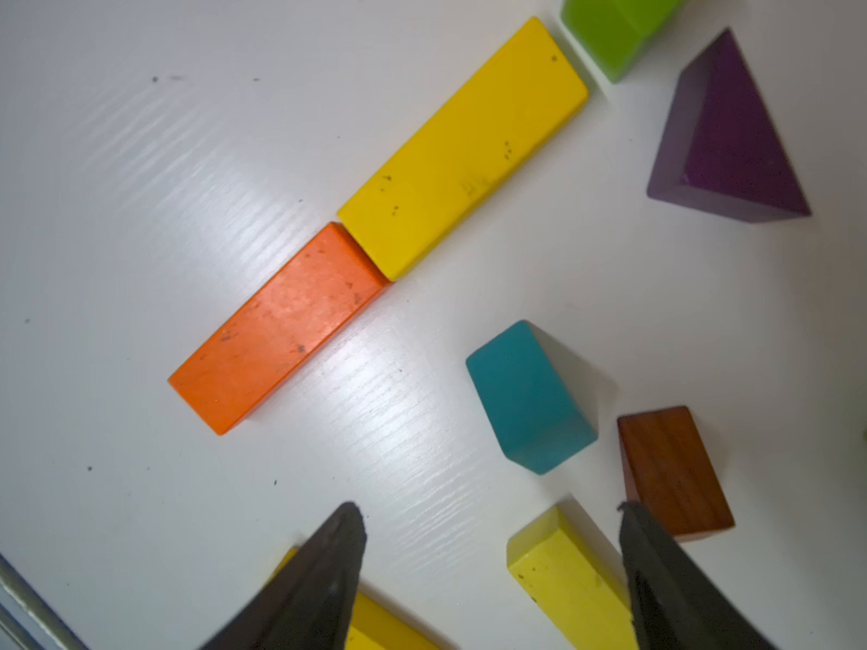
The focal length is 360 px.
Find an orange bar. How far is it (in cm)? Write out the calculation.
Position in the image: (327, 283)
Opposite edges: (192, 407), (362, 250)
Size in pixels = √((362 − 192)² + (407 − 250)²) = 231 px
Real size ≈ 9.0 cm
Depth = focal length × real size ÷ size in pixels = 360 × 9.0 ÷ 231 = 14.0 cm
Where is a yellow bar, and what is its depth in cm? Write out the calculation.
Position in the image: (526, 91)
Opposite edges: (366, 252), (563, 55)
Size in pixels = √((563 − 366)² + (252 − 55)²) = 279 px
Real size ≈ 9.1 cm
Depth = focal length × real size ÷ size in pixels = 360 × 9.1 ÷ 279 = 11.7 cm
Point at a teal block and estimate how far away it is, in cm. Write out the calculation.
Position in the image: (540, 425)
Opposite edges: (488, 342), (561, 462)
Size in pixels = √((561 − 488)² + (462 − 342)²) = 140 px
Real size ≈ 5.2 cm
Depth = focal length × real size ÷ size in pixels = 360 × 5.2 ÷ 140 = 13.4 cm
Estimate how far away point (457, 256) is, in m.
0.146
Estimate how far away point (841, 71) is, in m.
0.133
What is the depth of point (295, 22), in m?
0.131
